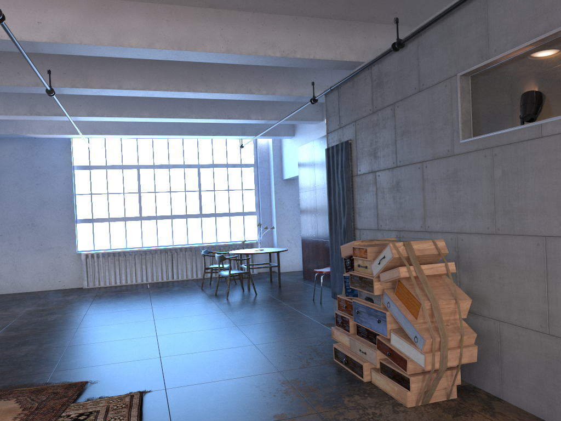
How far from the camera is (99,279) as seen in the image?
11866 millimetres

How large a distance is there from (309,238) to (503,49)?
25.5 ft

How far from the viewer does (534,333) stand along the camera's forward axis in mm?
3556

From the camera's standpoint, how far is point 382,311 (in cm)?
421

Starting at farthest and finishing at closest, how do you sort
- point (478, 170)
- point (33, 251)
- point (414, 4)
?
point (33, 251) → point (414, 4) → point (478, 170)

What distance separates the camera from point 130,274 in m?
12.1

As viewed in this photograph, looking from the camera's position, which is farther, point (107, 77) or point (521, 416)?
point (107, 77)

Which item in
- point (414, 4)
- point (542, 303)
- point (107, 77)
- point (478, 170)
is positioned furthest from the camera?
point (107, 77)

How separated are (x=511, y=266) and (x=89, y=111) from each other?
767 centimetres

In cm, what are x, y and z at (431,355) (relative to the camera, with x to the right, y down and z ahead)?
(98, 100, 362)

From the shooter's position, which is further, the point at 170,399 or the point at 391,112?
the point at 391,112

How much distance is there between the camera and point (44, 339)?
6.70 m

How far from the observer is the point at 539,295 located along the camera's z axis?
3495 millimetres

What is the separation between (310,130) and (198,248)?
14.1 ft

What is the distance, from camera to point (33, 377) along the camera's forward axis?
16.5ft

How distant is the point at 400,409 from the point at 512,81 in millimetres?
2705

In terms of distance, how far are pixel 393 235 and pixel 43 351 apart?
14.8 ft

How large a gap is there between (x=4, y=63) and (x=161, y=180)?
621 cm

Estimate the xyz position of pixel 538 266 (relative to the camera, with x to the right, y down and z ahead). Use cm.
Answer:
(171, 32, 349)

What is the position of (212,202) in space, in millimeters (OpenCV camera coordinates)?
(-2388, -513, 13031)

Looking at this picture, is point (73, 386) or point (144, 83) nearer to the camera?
point (73, 386)

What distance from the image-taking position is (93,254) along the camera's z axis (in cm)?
1177

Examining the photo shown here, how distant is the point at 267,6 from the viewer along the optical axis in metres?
5.60
